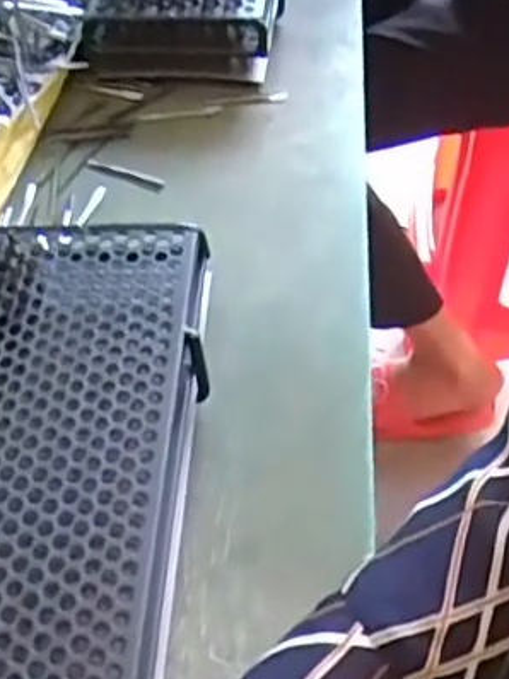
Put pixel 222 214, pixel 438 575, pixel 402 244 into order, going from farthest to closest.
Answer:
1. pixel 402 244
2. pixel 222 214
3. pixel 438 575

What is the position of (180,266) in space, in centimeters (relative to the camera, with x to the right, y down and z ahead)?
(-4.5, -4.4, 57.6)

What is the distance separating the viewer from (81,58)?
0.778 meters

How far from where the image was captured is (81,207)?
0.717 m

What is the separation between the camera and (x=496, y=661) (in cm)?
35.9

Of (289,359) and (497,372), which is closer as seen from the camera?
(289,359)

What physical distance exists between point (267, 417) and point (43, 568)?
17.9 centimetres

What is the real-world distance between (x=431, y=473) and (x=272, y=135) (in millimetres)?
645

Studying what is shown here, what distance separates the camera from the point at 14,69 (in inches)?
28.81

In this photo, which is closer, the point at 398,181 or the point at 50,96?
the point at 50,96

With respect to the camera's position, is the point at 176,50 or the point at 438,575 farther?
the point at 176,50

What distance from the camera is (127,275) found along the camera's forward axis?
1.886 ft

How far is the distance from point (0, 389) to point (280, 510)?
170mm

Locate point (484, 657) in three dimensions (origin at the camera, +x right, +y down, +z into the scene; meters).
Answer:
(0.082, 0.113, 0.356)

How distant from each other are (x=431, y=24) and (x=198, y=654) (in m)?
0.717

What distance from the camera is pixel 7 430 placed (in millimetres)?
505

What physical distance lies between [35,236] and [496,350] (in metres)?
0.765

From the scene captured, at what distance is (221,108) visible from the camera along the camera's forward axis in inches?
30.56

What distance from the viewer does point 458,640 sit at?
354 millimetres

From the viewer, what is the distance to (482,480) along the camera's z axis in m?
0.377

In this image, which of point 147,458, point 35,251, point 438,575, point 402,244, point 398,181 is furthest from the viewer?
point 398,181

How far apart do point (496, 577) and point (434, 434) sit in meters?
0.913

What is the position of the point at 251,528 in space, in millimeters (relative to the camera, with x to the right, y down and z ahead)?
(-2, 104, 544)
